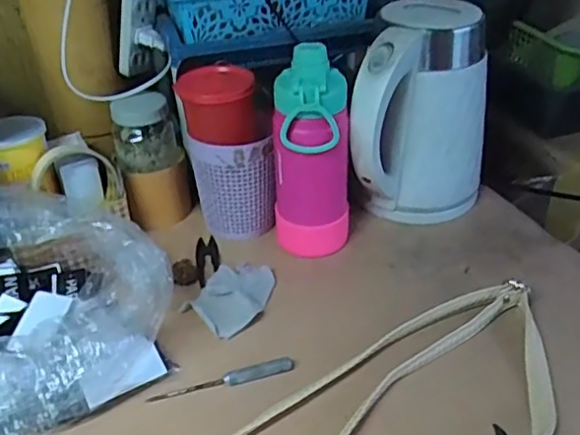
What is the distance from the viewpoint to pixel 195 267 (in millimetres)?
610

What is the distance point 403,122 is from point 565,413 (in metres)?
0.306

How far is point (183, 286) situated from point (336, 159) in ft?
0.638

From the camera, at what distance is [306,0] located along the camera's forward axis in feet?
2.160

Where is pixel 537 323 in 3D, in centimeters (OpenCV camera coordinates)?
(21.8, 9.3, 52.6)

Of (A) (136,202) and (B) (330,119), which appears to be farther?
(A) (136,202)

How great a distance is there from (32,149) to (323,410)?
39.8cm

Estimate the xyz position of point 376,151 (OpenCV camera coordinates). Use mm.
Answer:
(85, -65, 582)

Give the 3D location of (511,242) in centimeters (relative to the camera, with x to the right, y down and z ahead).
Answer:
(23.3, 2.6, 62.7)

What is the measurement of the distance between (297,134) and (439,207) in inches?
8.04

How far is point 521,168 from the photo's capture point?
0.909 metres

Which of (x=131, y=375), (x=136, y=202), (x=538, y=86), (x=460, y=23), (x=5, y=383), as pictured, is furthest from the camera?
(x=538, y=86)

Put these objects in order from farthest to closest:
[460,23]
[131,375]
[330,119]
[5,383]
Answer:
[460,23] → [330,119] → [131,375] → [5,383]

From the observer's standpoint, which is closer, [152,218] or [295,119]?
[295,119]

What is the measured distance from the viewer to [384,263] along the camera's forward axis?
62.0cm

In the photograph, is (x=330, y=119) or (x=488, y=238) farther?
(x=488, y=238)

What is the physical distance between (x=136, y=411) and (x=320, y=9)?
1.524 ft

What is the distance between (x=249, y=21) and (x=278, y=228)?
22.8cm

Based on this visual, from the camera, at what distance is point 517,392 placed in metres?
0.476

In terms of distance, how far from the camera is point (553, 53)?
2.602ft

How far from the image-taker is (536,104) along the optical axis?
0.836m

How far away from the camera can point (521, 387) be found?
478 millimetres

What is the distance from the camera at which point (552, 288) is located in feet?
1.827
